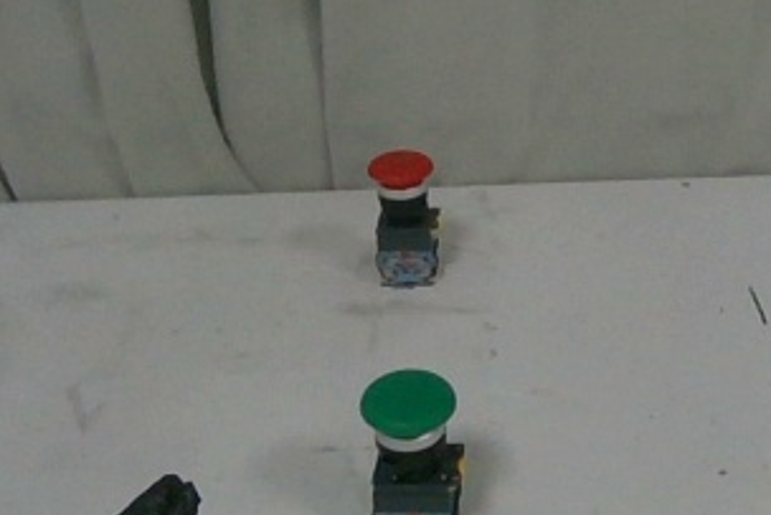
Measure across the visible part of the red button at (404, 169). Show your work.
Real span ≈ 3.7 cm
Opposite edges: (369, 169), (432, 169)
Span in pixels = 432 - 369 = 63 px
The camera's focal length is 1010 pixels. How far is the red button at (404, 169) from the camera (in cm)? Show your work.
Distance = focal length · real span / span in pixels = 1010 · 3.7 / 63 = 59.3 cm
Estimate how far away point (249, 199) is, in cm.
71.8
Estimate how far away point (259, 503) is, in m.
0.47
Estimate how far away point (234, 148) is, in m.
0.70
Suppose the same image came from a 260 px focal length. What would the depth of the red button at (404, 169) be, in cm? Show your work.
Distance = focal length · real span / span in pixels = 260 · 3.7 / 63 = 15.3 cm
